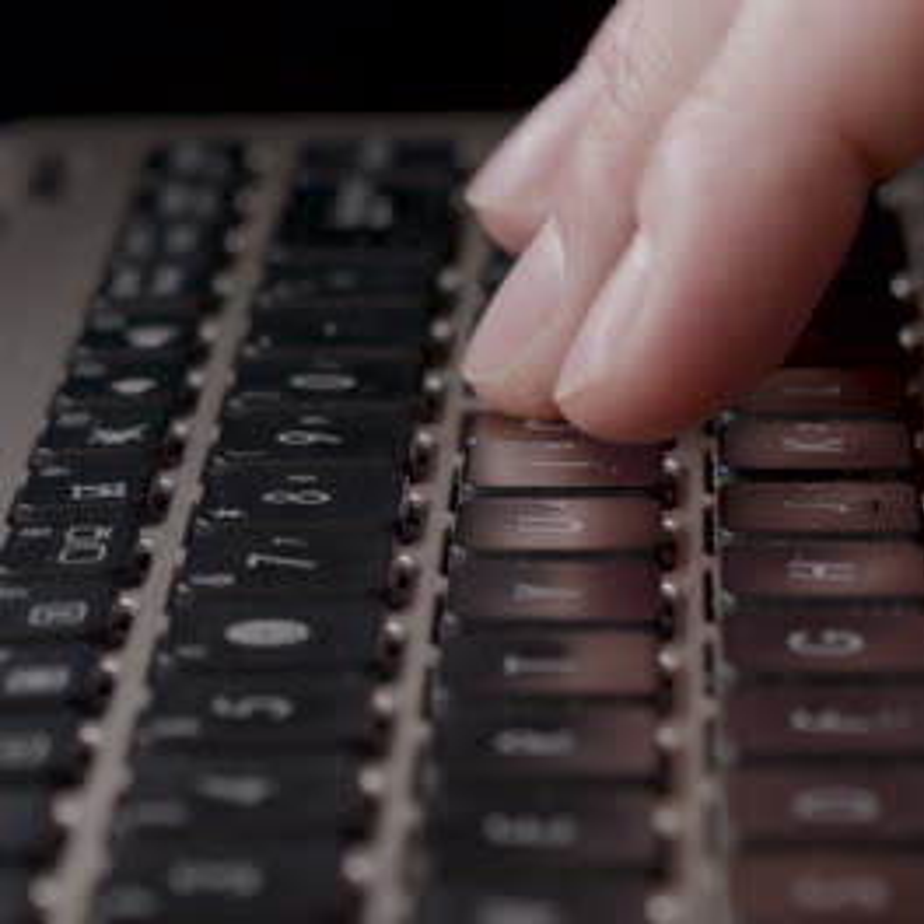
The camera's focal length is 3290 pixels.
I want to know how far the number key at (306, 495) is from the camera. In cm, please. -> approximately 24 cm
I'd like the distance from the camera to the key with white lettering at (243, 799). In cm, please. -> approximately 21 cm
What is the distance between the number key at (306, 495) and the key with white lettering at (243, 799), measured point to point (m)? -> approximately 0.03 m
